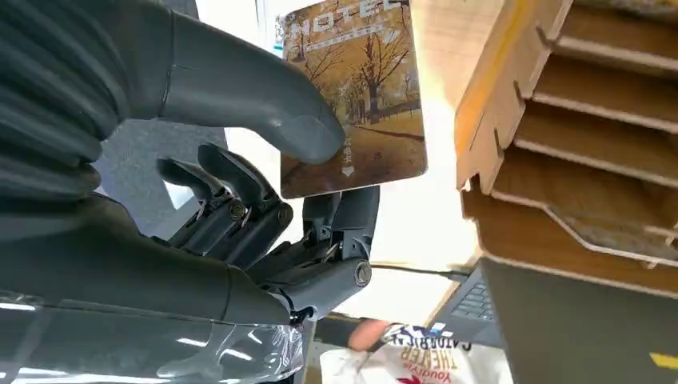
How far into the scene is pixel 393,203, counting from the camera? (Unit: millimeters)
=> 382 millimeters
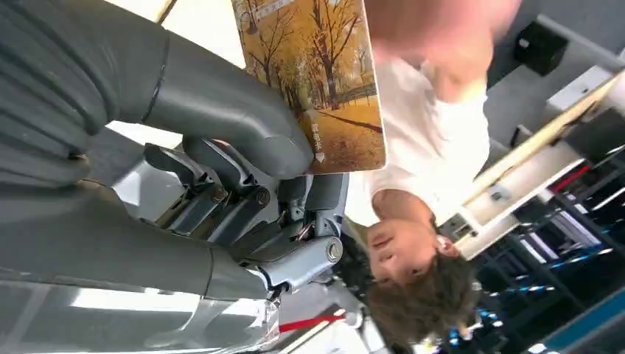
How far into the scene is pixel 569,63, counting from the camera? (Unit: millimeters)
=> 2498 millimeters
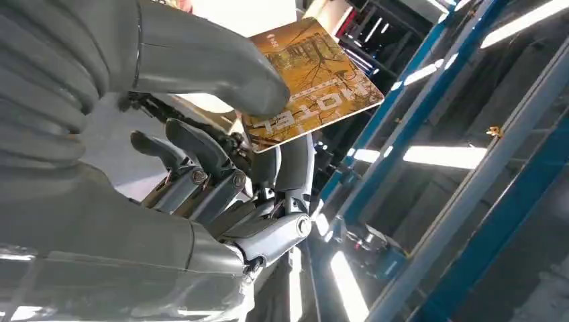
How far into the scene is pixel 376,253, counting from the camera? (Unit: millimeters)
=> 2204 millimeters
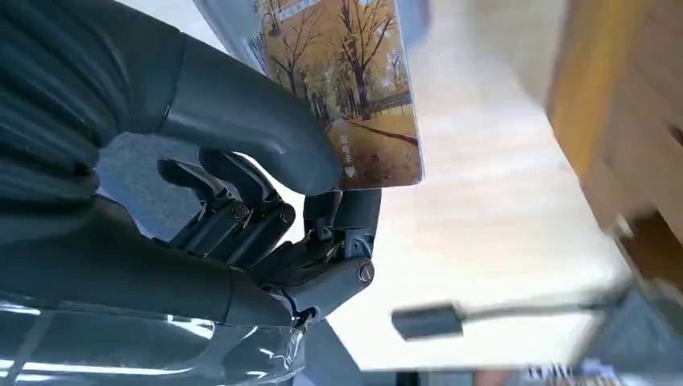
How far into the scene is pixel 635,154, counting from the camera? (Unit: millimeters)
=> 117 millimeters
